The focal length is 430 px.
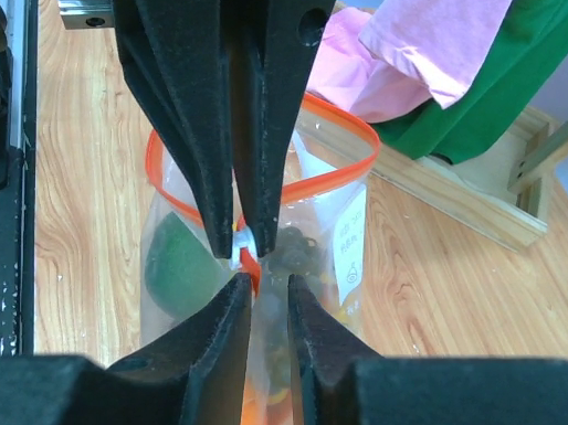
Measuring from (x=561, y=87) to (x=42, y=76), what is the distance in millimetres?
711

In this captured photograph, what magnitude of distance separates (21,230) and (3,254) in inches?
1.08

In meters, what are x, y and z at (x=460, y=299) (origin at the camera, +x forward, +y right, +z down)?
(0.484, 0.201, 0.100)

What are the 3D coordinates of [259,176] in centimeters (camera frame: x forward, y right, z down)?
(13.2, -0.8, -1.1)

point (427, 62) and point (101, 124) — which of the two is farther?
point (101, 124)

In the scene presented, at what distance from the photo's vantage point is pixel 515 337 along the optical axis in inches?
18.69

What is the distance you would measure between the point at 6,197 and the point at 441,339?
46.2cm

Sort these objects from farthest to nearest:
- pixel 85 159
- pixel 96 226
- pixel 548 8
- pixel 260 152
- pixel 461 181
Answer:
pixel 461 181 > pixel 85 159 > pixel 96 226 > pixel 548 8 > pixel 260 152

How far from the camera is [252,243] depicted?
5.93 inches

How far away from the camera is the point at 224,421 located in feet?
0.273

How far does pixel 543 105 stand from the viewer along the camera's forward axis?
667 millimetres

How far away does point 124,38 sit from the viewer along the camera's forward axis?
126 millimetres

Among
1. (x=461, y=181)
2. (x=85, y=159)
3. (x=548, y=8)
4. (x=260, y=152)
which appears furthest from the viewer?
(x=461, y=181)

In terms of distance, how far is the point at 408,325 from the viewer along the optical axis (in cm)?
45.0

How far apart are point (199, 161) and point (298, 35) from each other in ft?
0.142

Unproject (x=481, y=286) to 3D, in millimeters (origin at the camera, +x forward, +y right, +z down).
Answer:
(501, 233, 88)

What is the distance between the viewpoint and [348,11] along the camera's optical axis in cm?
64.8

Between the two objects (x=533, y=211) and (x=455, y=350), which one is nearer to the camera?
(x=455, y=350)

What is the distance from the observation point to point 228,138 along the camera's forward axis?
0.123 metres

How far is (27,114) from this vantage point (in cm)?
47.1

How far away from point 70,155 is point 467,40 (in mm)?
393

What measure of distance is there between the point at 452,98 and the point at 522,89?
272 mm

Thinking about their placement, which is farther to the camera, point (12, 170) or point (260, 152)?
point (12, 170)
